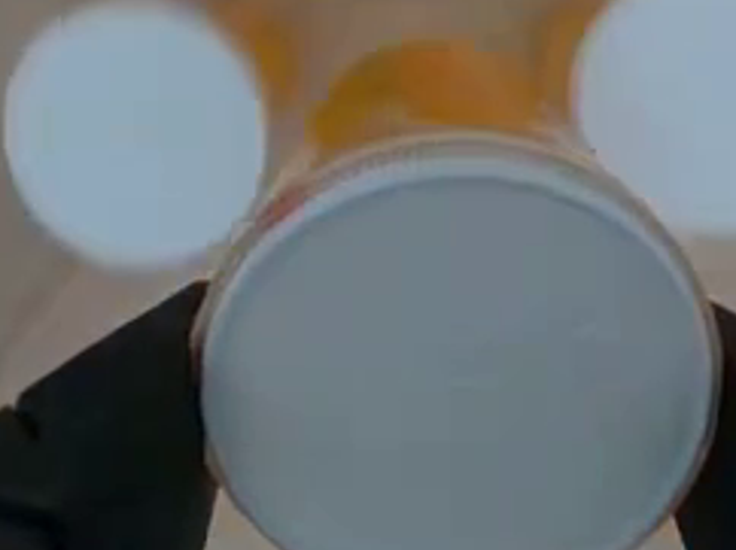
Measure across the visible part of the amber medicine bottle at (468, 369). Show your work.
Physical size ≈ 4.2 cm
Endpoints: (199, 369), (719, 369)
Size in the image = 719 - 199 = 520 px
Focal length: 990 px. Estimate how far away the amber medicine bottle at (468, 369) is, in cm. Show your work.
Distance from the camera = focal length * physical size / size in the image = 990 * 4.2 / 520 = 8.0 cm
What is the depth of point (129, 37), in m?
0.156
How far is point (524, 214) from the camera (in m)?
0.074
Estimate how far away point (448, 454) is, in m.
0.079
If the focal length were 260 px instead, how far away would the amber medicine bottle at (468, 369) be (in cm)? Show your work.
Distance from the camera = focal length * physical size / size in the image = 260 * 4.2 / 520 = 2.1 cm
